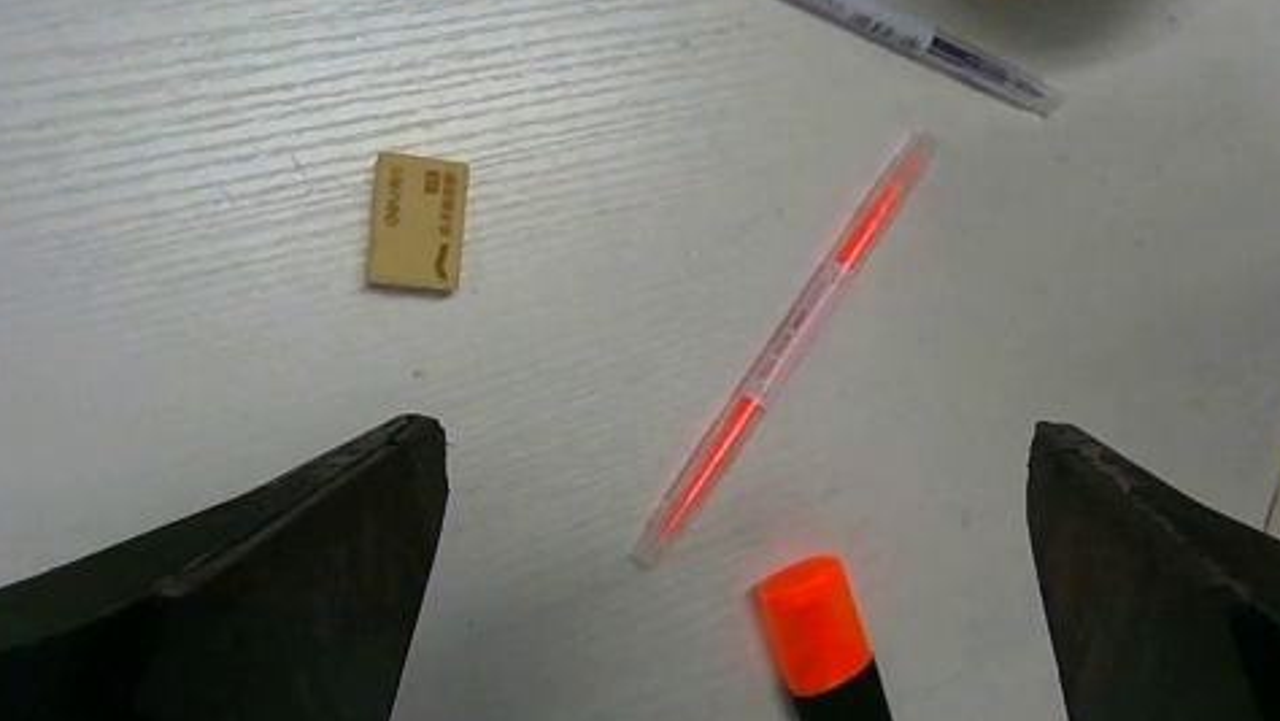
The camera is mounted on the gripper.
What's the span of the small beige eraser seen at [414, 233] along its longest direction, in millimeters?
33

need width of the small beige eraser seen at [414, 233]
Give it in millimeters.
21

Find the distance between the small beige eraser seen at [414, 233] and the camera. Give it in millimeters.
261

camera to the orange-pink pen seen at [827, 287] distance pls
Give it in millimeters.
315

